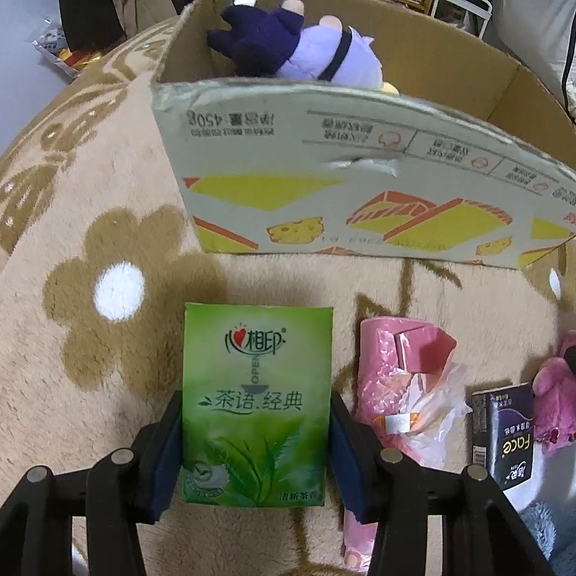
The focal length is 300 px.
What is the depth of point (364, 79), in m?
0.129
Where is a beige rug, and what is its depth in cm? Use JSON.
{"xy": [19, 375], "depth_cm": 14.7}
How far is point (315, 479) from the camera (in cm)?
9.0
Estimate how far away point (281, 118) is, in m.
0.074
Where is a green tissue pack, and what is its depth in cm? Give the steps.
Location: (256, 364)
Opposite edges: (183, 404), (329, 408)
Span in the image = √((329 − 183)² + (408 − 404)²) = 146 px
True span ≈ 4.7 cm
Depth = focal length × true span / span in the image = 300 × 4.7 / 146 = 9.7 cm
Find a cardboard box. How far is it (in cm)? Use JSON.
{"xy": [471, 167], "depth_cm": 8.1}
